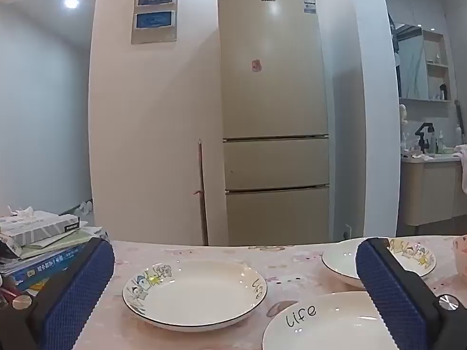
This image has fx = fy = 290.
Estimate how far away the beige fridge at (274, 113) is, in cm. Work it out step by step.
Actual span ≈ 52.0 cm
Endpoints: (222, 116), (327, 111)
Span in pixels = √((327 − 222)² + (116 − 111)²) = 105 px
Distance = focal length × actual span ÷ span in pixels = 290 × 52.0 ÷ 105 = 143.6 cm
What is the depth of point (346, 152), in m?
1.767
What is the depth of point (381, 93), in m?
1.489
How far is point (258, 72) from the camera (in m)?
1.386
